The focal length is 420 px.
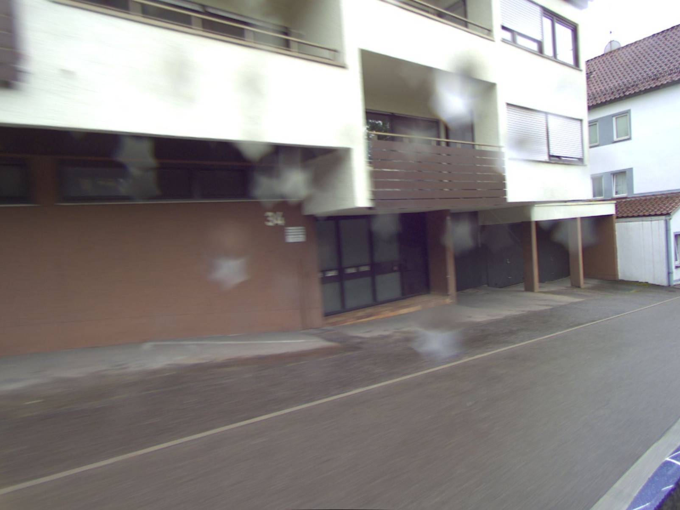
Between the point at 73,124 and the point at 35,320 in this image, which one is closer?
the point at 73,124

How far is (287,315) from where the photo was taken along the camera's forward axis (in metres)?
8.27

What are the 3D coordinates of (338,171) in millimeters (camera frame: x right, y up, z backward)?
(-16, 1419, -7482)

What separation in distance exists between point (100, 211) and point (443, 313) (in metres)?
7.24

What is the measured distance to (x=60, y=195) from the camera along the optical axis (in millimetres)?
6127

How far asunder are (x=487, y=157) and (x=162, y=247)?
266 inches

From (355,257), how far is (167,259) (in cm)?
452

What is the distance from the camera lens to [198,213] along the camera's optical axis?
726 cm

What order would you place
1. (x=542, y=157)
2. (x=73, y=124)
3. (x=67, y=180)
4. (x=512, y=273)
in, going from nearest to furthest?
1. (x=73, y=124)
2. (x=67, y=180)
3. (x=542, y=157)
4. (x=512, y=273)

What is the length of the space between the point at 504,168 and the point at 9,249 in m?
9.16

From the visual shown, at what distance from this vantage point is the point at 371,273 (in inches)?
409

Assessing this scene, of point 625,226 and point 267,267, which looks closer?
point 267,267

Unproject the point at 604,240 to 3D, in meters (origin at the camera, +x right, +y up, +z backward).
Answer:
(11.46, 0.59, -18.26)

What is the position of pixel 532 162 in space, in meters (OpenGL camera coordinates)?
(4.77, 2.19, -10.43)

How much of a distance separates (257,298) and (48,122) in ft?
14.2

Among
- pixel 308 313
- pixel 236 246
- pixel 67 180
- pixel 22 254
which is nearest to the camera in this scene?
pixel 22 254

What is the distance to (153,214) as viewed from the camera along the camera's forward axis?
22.4 ft

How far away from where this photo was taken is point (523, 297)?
12484 mm

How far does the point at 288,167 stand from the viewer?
331 inches

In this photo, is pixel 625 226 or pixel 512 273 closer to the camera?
pixel 512 273

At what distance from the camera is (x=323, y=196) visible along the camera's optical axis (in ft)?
26.1

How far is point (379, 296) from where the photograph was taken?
10625mm

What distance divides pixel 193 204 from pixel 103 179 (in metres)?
1.37
